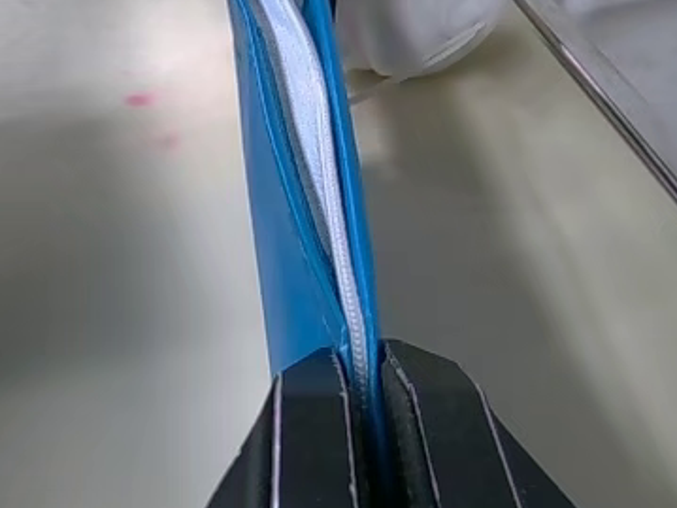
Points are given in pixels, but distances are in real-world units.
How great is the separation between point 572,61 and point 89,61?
0.183 metres

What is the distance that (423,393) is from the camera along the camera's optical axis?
0.246ft

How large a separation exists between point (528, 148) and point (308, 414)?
0.191 meters

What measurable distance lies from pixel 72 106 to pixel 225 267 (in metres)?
0.108

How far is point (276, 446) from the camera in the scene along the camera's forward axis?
0.069 meters

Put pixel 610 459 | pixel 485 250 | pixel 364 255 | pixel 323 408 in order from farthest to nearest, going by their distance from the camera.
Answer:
pixel 485 250 → pixel 610 459 → pixel 364 255 → pixel 323 408

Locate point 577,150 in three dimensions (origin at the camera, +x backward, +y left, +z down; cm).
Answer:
(-24.4, -7.6, -3.2)

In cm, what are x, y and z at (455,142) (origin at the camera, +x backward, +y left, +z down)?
(-24.9, -3.8, -3.6)

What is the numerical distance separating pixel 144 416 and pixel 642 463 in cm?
11.8

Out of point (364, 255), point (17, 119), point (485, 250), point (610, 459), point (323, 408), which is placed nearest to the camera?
point (323, 408)

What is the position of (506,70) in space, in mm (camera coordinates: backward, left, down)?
(-274, -59, -64)

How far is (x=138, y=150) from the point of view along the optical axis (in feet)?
0.837

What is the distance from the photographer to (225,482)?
0.067 m

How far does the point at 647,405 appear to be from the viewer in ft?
0.590

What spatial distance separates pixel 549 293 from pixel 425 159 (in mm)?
63

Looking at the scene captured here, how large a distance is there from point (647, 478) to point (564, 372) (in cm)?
3.2

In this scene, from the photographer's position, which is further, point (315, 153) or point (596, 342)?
point (596, 342)

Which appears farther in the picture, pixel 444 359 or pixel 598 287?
pixel 598 287

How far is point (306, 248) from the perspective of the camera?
0.104 m

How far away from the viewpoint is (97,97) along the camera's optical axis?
0.279 metres

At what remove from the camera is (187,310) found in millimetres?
203

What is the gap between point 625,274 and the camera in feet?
0.682

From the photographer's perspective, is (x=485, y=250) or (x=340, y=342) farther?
(x=485, y=250)
